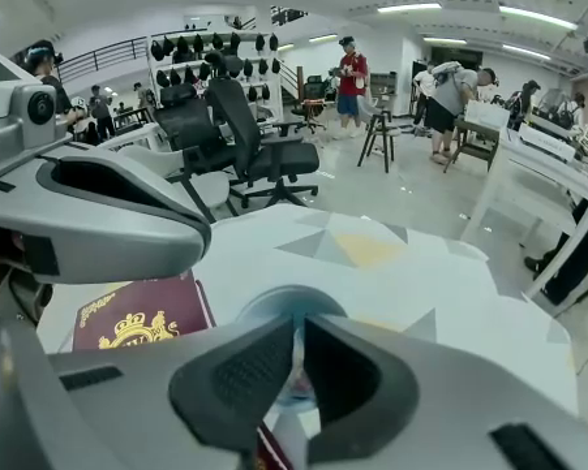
whether the point at [417, 134] is farther from the viewer than the point at [196, 80]
(Y/N)
Answer: Y.
Which one is more distant from the lens: the point at [250, 99] or the point at [180, 237]?
Answer: The point at [250, 99].
How far is the point at [205, 100] from where the picture was taken? No need to be exact. Say it as you would aloud.
Answer: One hundred fifty-nine centimetres.
How far is the point at [170, 54] to the point at [205, 100]? No need to be exact. Say it as you would aloud.
Answer: One hundred thirty centimetres.
Estimate depth: the point at [170, 54]. No need to be exact. Say it as you would aloud.
Answer: One hundred seventy-two centimetres.
I'd like the distance from the camera to the point at [391, 165]. No need to be exact. Say it as you would aloud.
Answer: Two hundred sixteen centimetres.
Checking: how far is the point at [196, 80] from the point at [391, 165]? No need to be exact. Say it as you would aloud.
Answer: Two hundred eighty-eight centimetres.
